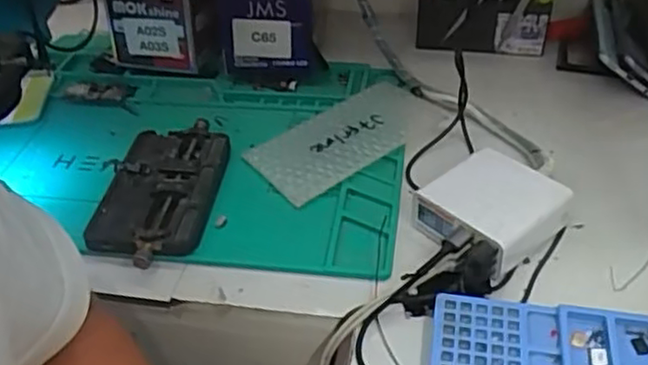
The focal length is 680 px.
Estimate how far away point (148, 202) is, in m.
0.567
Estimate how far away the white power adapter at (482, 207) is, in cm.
52.5
